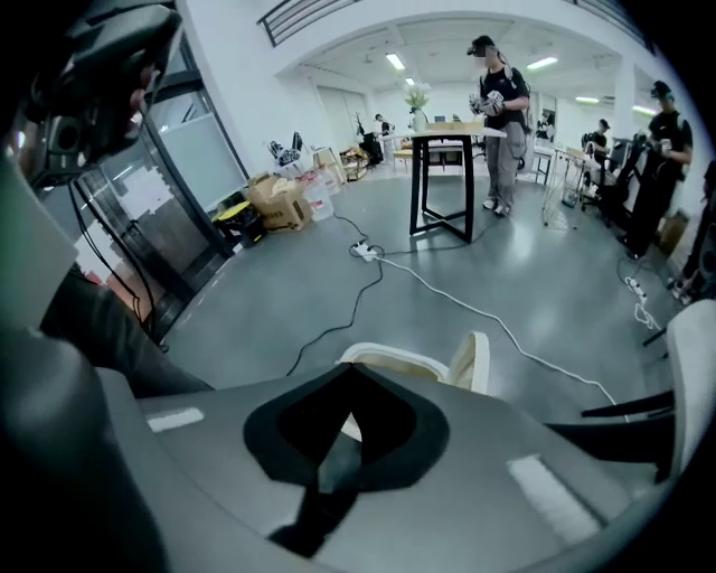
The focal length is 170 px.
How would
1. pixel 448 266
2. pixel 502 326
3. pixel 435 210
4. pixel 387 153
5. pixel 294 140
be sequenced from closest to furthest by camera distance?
pixel 502 326
pixel 448 266
pixel 435 210
pixel 294 140
pixel 387 153

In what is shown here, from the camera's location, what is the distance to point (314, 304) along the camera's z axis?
3.478 ft

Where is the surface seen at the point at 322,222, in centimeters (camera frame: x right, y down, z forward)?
(-37.9, -70.4, 193.3)

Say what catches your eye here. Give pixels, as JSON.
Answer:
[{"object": "raised lid", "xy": [478, 360]}]

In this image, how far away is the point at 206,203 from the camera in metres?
1.608

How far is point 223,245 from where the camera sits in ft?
6.087

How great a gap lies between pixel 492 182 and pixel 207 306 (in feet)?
10.119

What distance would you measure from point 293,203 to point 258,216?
1.965ft

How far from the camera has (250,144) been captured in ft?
5.425

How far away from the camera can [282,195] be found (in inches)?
64.31

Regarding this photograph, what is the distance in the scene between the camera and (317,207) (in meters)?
1.854

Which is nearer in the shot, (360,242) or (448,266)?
(448,266)

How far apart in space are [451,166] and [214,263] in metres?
3.737

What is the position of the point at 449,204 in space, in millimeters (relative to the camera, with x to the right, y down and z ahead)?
(956, -779, 1494)

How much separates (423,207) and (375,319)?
3.905 feet

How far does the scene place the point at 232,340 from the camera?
1025mm

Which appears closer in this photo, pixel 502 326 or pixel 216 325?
pixel 502 326

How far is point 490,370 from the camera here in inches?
21.66
